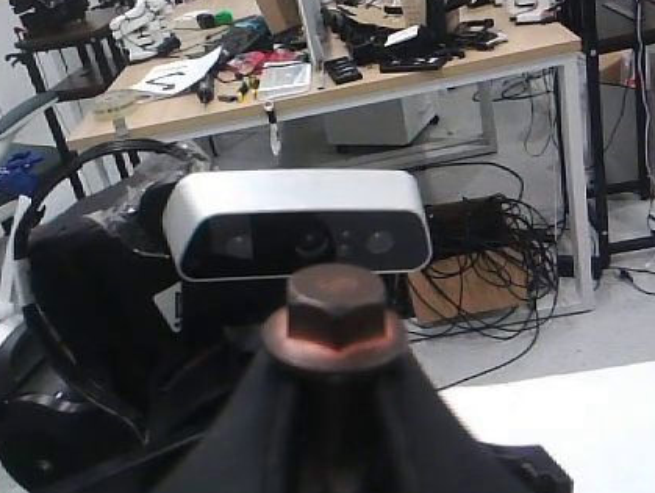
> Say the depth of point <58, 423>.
Around 10.9 inches.
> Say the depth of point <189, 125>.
Around 69.2 inches.
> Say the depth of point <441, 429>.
Around 3.6 inches.
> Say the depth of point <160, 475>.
Around 8.1 inches.
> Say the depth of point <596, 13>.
Around 79.7 inches.
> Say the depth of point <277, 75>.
Around 72.7 inches.
